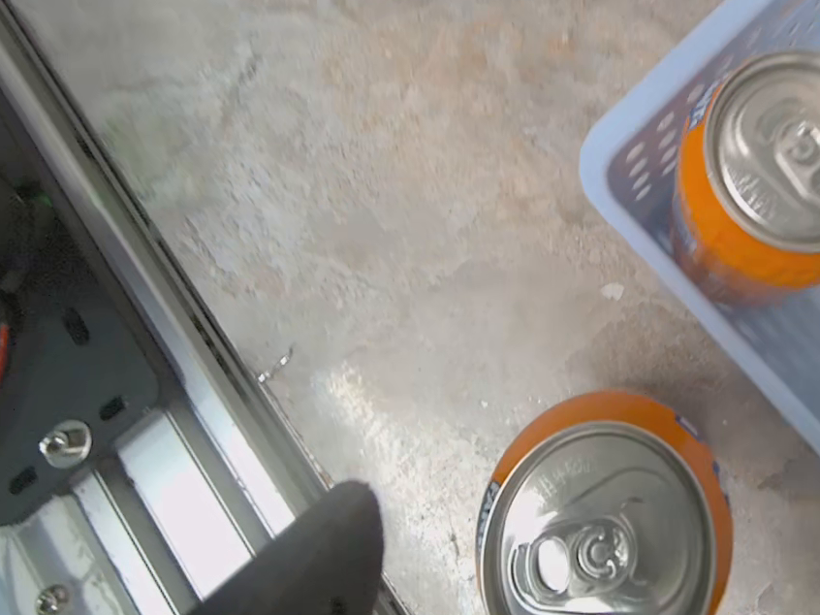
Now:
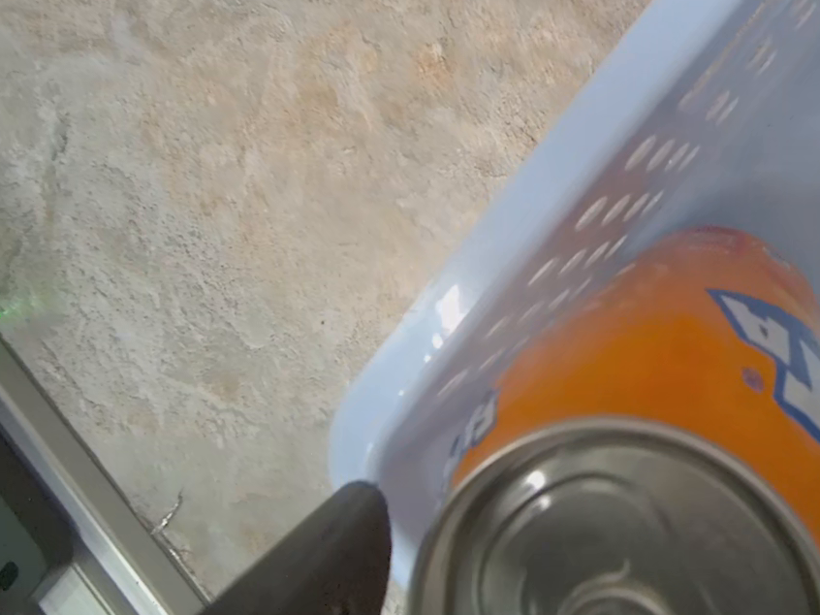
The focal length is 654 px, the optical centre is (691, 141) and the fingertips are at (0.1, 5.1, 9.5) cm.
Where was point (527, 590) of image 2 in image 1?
[756, 126]
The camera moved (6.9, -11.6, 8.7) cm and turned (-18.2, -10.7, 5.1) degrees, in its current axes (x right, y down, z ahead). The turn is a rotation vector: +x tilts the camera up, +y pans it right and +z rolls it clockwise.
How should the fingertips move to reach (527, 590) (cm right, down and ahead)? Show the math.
In image 1: (756, 126)
Lens distortion: small
With the camera's turn undone = (756, 126) rotated by (18.2, 10.7, -5.1) degrees = (881, -108)
Parallax in y = -108 − 590 = -698 px
Pixels from centre = -108 − 141 = -249 px
Depth = (focal length × move down − pixels from centre × move ahead) ÷ parallax = (654 × (-11.6) − (-249) × 8.7) ÷ (-698) = (-7586.4 − (-2166.3)) ÷ (-698) = -5420.1 ÷ (-698) = 7.8 cm
Right of the camera ≈ -1.9 cm
Down from the camera ≈ 5.0 cm
Offset = (right, down, depth) − fingertips = (-1.9, 5.0, 7.8) − (0.1, 5.1, 9.5) = (-2.0, -0.1, -1.7) cm
Between the fingers? yes
